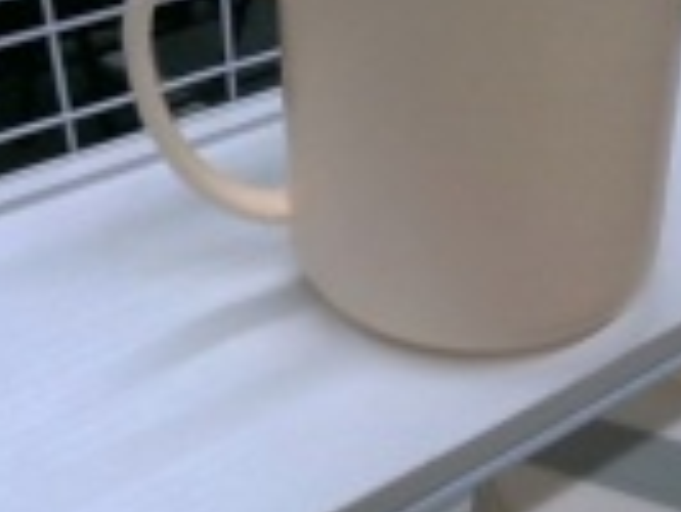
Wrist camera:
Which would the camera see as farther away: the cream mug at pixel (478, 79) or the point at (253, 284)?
point at (253, 284)
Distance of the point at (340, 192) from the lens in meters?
0.223
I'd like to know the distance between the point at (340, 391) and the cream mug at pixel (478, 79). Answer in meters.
0.071
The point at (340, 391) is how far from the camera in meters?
0.227
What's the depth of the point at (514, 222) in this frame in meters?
0.211
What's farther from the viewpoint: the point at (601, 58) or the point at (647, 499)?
point at (647, 499)
